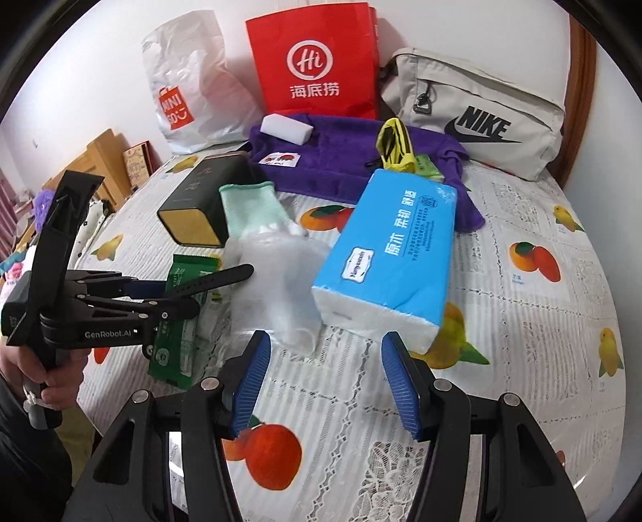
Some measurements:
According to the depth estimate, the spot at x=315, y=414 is sixteen centimetres from the camera.
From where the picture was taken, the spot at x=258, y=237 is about twenty-three centimetres away.
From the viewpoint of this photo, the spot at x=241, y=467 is thirteen centimetres away.
